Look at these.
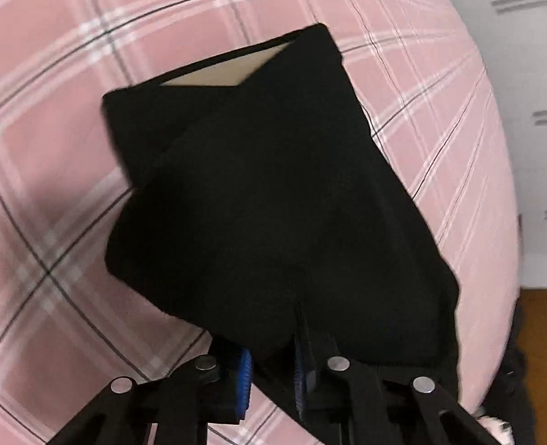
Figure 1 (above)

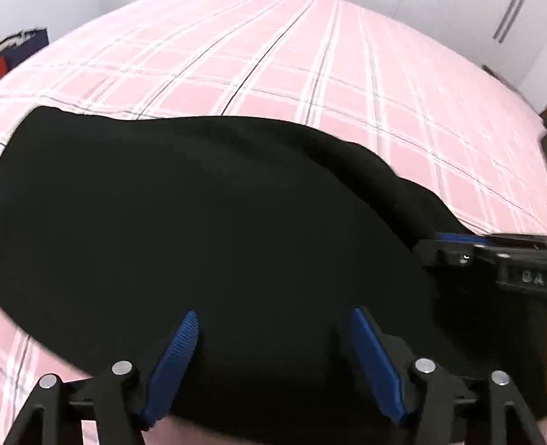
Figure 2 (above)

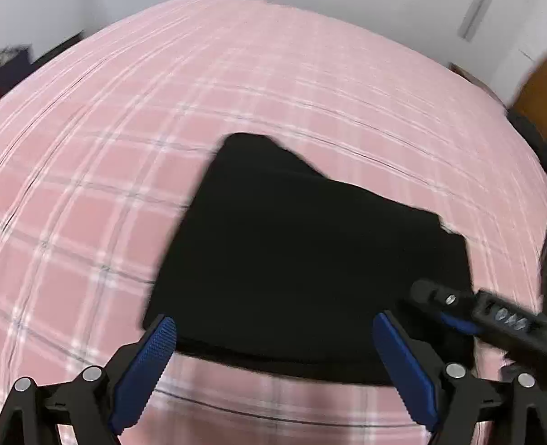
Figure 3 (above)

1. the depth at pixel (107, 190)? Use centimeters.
29.2
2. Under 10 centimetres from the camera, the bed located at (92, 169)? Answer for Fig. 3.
nope
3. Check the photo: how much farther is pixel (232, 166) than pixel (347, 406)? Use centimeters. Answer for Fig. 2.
6.9
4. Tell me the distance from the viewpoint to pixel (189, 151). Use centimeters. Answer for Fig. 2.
18.8
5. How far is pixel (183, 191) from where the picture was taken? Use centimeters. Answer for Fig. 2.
16.9
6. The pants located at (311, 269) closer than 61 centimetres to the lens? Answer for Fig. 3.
yep
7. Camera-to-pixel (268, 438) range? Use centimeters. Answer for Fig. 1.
14.2
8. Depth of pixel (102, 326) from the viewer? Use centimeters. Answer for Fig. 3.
21.0
